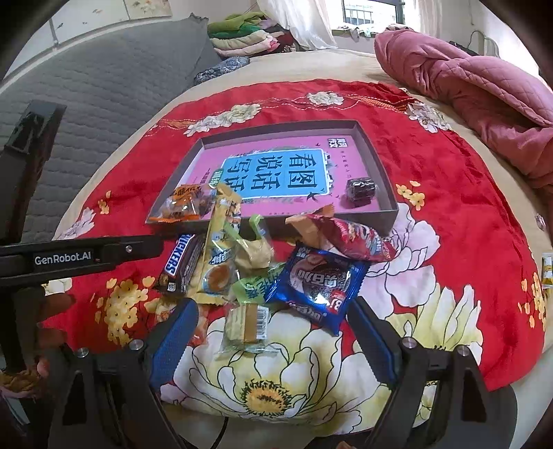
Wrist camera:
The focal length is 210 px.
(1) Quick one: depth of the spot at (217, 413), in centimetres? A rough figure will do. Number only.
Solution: 14
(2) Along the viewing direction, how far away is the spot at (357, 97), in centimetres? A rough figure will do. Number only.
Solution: 42
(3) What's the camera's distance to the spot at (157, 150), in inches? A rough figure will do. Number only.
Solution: 17
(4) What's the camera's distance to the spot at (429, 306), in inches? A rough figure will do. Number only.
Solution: 6
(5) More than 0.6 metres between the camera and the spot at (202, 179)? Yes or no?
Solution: no
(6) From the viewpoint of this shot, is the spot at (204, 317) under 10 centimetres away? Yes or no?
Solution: no
